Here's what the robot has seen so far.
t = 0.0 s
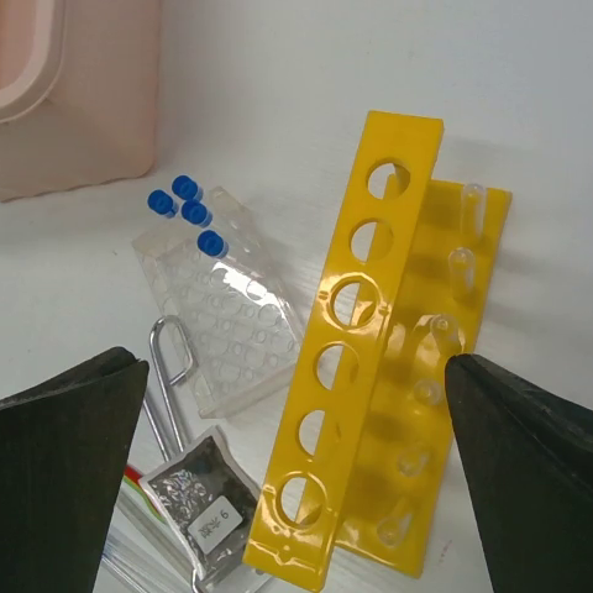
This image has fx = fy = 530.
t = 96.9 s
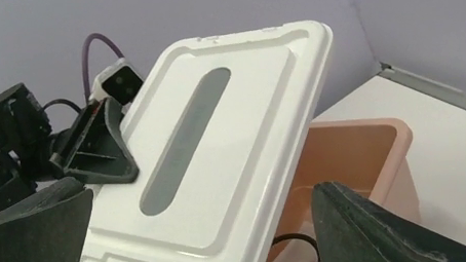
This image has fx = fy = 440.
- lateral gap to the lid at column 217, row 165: 1.0 cm to the right
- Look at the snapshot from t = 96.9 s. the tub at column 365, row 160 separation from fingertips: 43.9 cm
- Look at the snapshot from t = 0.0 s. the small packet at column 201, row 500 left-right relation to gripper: left
